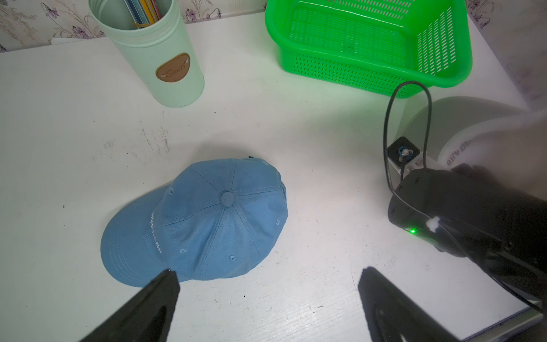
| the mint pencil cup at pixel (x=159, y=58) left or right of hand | left |
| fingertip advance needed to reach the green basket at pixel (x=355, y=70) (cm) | 33.6 |
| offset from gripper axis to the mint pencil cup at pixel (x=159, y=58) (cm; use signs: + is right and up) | -15.7, +9.5 |
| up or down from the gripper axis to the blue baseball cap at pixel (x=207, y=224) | down |
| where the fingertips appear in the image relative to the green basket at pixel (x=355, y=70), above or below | below |
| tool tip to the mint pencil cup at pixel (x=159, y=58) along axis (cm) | 24.8 |
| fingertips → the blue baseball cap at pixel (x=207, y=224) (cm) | 14.7 |
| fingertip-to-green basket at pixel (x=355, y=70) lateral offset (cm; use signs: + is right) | +16.1 |
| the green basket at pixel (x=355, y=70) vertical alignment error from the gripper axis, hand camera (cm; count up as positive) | +7.9 |
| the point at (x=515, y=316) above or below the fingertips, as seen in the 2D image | below |
